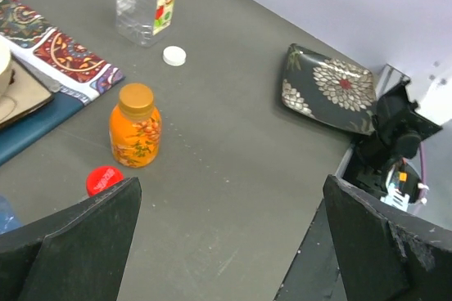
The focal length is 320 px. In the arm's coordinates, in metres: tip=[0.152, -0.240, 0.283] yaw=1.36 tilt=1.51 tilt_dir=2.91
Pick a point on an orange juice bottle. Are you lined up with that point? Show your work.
Orange juice bottle: pixel (136, 123)
Spot straight below the gripper: (173, 299)
Error right in the image ≈ -0.071 m
Error up in the image ≈ 0.168 m
Image right, in the arm's axes = (cos(yaw), sin(yaw)) = (cos(1.36), sin(1.36)) = (0.209, 0.978)
Image up, in the arm's axes = (-sin(yaw), cos(yaw)) = (-0.978, 0.209)
Move = error right · image right + error up · image up = -0.071 · (0.209, 0.978) + 0.168 · (-0.978, 0.209) = (-0.179, -0.034) m
Goal = tip + move = (0.152, -0.240) + (-0.179, -0.034) = (-0.027, -0.274) m
Distance to move = √((-0.179)² + (-0.034)²) = 0.182 m
Lined up (within 0.02 m)? 0.182 ≥ 0.02, so no
